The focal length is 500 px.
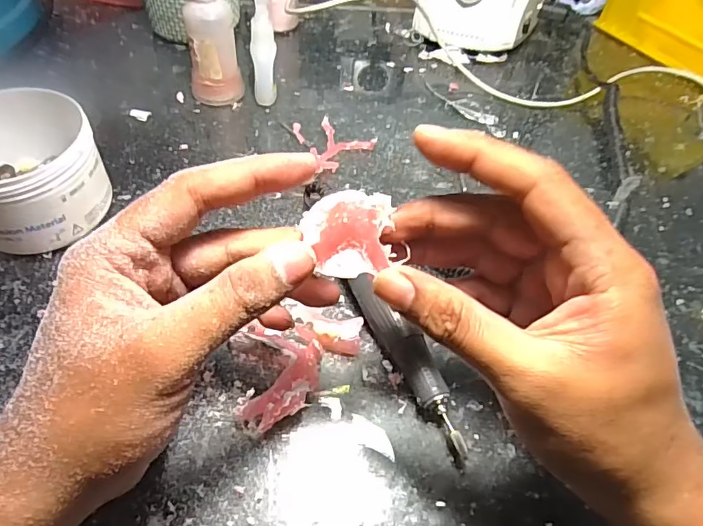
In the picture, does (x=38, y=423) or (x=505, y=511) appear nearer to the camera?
(x=38, y=423)

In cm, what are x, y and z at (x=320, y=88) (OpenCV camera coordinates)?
(-2.9, -15.2, 45.4)

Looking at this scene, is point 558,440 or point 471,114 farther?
point 471,114

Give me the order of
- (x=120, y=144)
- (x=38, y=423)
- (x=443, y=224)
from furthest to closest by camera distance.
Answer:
(x=120, y=144) > (x=443, y=224) > (x=38, y=423)

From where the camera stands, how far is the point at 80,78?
17.32 inches

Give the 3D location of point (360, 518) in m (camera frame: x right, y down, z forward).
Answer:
(0.004, 0.120, 0.229)

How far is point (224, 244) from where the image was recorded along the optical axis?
20.4 cm

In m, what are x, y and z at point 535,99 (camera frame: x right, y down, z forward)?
(0.159, -0.141, 0.464)

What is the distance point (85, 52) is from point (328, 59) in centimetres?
22.8

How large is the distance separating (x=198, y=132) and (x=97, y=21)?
0.711 feet

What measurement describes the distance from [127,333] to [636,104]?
0.47 metres

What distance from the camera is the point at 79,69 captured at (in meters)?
0.45

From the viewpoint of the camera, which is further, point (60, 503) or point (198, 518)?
point (198, 518)

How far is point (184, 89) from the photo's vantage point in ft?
1.43

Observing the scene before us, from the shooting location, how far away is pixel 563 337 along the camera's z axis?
0.593ft

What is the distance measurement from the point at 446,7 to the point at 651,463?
1.403ft

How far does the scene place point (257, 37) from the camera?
396 mm

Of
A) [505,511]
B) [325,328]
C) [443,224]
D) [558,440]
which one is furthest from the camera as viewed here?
[325,328]

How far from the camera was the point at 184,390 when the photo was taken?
0.17 m

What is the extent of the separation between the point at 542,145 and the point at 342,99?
168mm

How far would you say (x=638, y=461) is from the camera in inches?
6.93

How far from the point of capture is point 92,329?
16.2 centimetres

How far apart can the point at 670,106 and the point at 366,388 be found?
1.295ft
